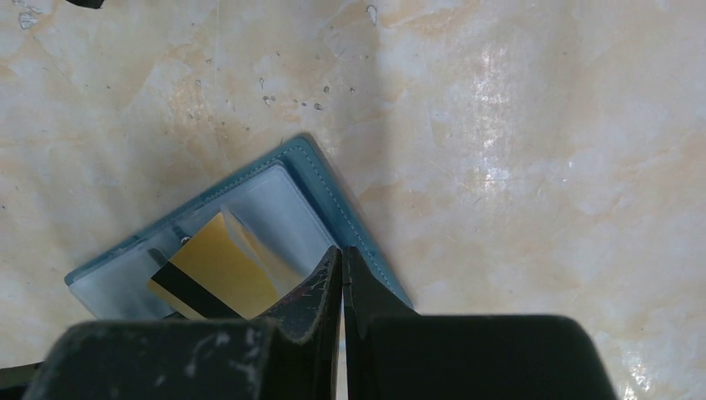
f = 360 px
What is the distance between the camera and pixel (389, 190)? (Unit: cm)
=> The depth is 15.5 cm.
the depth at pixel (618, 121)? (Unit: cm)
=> 13.4 cm from the camera.
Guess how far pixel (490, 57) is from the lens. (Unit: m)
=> It's about 0.130 m away.
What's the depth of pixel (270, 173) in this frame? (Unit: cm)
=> I'd estimate 15.6 cm.
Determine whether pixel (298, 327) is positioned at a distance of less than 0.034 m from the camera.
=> No
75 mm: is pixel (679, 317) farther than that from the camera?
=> Yes
